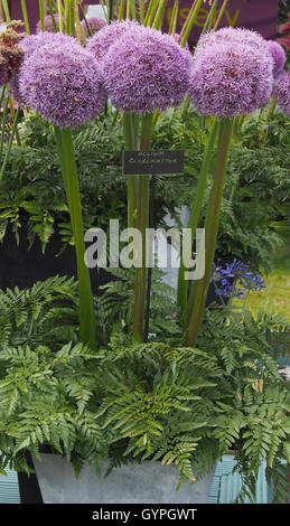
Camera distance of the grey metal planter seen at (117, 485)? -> 180.9 centimetres from the camera.
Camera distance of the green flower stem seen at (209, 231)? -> 183.5 centimetres from the camera.
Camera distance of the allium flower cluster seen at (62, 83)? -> 162.3 centimetres from the camera.
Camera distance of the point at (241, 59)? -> 162.8 centimetres from the camera.
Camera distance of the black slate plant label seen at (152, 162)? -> 174.1 centimetres from the camera.
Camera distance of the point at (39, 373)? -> 177.6 centimetres from the camera.
